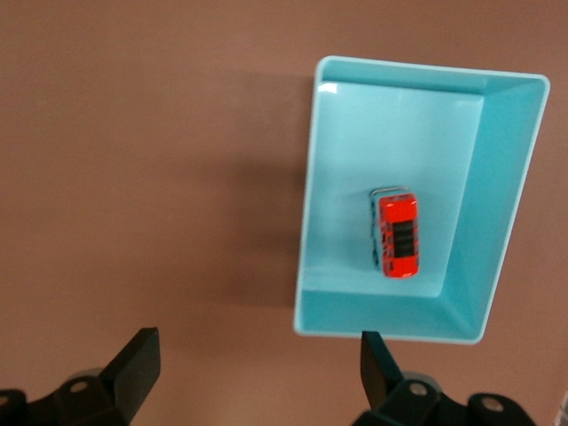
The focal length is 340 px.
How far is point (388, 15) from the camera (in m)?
0.421
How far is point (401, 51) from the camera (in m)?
0.432
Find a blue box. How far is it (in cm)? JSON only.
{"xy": [448, 133], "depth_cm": 46.2}
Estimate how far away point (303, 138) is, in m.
0.459
